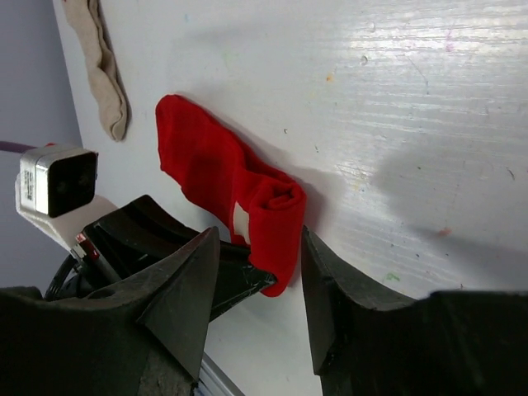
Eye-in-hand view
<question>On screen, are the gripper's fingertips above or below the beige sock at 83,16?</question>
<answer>below</answer>
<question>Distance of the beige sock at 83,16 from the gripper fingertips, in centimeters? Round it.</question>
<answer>37 cm</answer>
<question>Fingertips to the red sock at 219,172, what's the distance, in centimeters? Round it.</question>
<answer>11 cm</answer>
